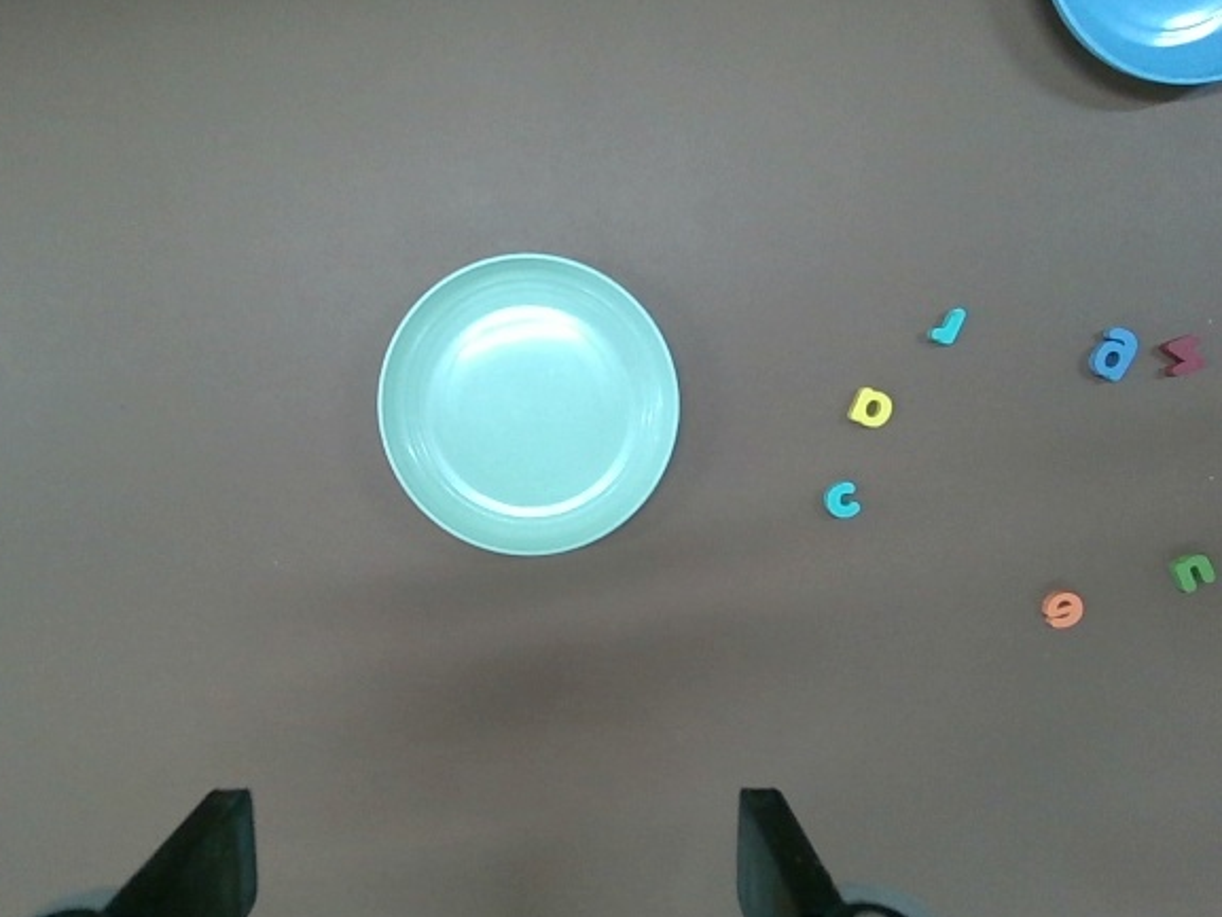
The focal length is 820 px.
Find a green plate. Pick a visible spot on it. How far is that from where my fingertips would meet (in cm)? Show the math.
Where the fingertips would meet: pixel (499, 806), depth ≈ 16.4 cm
Green plate: pixel (528, 380), depth ≈ 55.5 cm
Ahead = object depth - fingertip depth = 55.5 - 16.4 = 39.1 cm
Right of the fingertips ≈ -0.5 cm
Down from the fingertips ≈ -14.1 cm
Total distance = sqrt(ahead^2 + right^2 + down^2) = sqrt(39.1^2 + (-0.5)^2 + (-14.1)^2) = 41.6 cm
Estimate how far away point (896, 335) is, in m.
0.56
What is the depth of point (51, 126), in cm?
53.6
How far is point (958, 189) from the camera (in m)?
0.54
